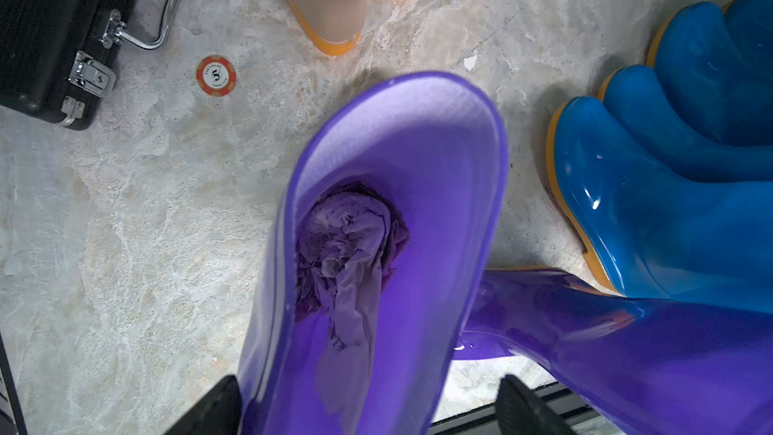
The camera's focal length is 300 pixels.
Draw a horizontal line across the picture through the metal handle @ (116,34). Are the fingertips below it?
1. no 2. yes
2.
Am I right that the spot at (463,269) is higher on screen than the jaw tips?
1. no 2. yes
2.
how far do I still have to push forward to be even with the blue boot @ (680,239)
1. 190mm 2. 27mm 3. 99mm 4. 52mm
1.
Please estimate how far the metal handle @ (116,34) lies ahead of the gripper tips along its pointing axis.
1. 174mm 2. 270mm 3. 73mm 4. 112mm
2.
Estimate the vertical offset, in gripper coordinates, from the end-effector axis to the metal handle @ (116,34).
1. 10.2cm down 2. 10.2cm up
2.
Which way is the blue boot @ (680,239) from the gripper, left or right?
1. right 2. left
1.
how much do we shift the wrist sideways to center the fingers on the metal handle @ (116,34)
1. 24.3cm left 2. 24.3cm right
1.
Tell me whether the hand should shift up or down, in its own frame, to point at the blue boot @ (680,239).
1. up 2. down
2.
